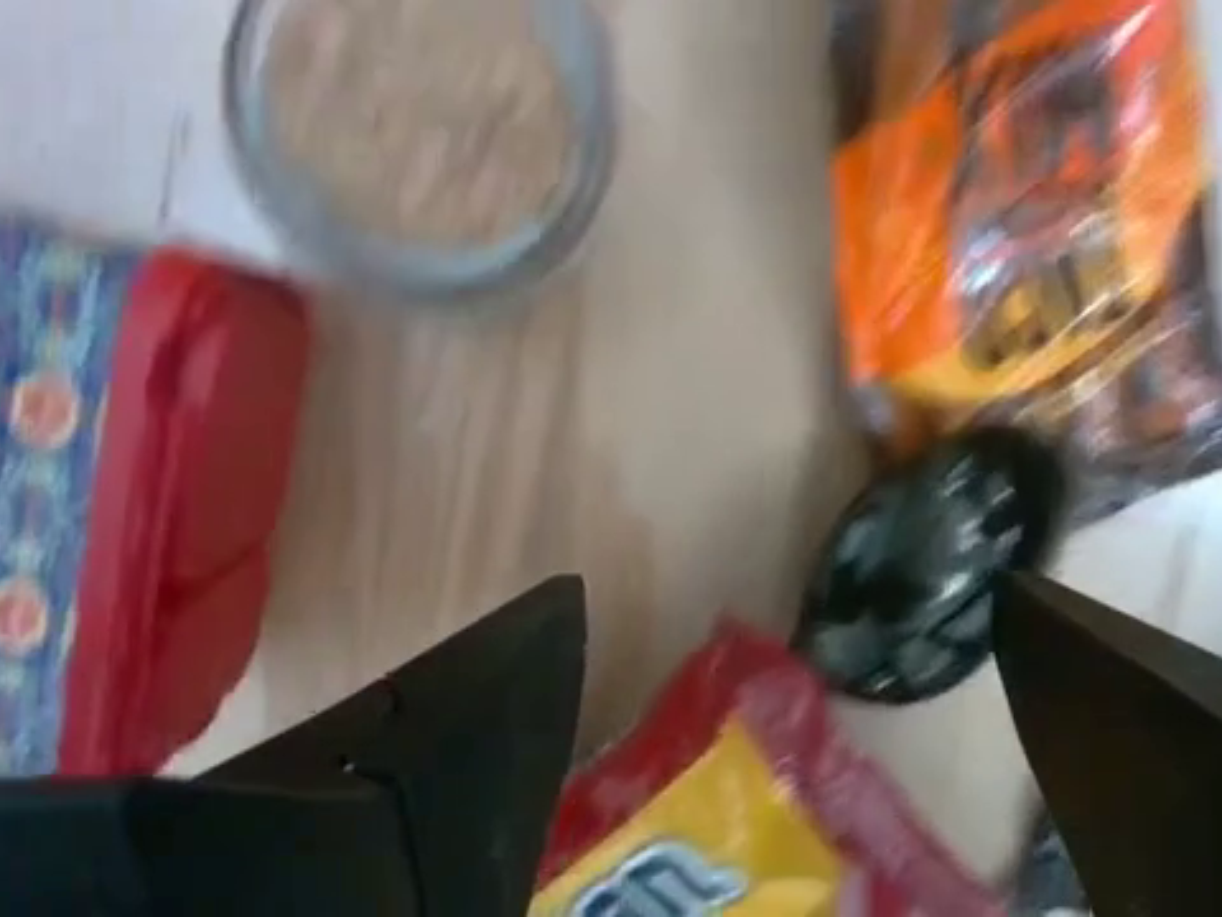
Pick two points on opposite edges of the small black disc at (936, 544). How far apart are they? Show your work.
True size ≈ 5.6 cm
Endpoints: (850, 697), (1003, 429)
Size in the image = √((1003 − 850)² + (697 − 429)²) = 309 px
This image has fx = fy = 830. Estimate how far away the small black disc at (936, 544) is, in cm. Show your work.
Distance from the camera = focal length × true size / size in the image = 830 × 5.6 / 309 = 15.0 cm
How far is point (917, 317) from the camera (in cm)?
14.0
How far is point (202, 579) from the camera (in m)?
0.101
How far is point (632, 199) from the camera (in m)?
0.140
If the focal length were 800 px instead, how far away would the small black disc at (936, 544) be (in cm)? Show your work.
Distance from the camera = focal length × true size / size in the image = 800 × 5.6 / 309 = 14.5 cm
